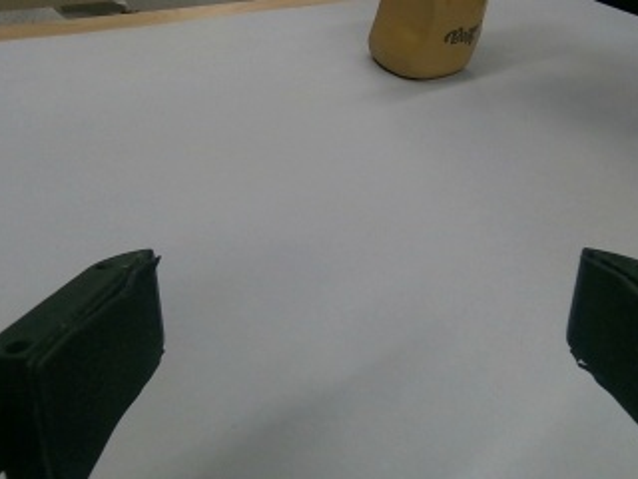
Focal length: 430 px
Camera-to-spot at (507, 270) range?
Around 19.4 centimetres
Which sits further from the lens, the spot at (323, 246) or the spot at (553, 18)?
The spot at (553, 18)
Of the two, the spot at (417, 272) and the spot at (48, 32), which one is farther back?
The spot at (48, 32)
Range to the spot at (290, 182)?
Around 22.5 centimetres
Depth of the spot at (82, 58) from the viewer?
Around 30.5 centimetres
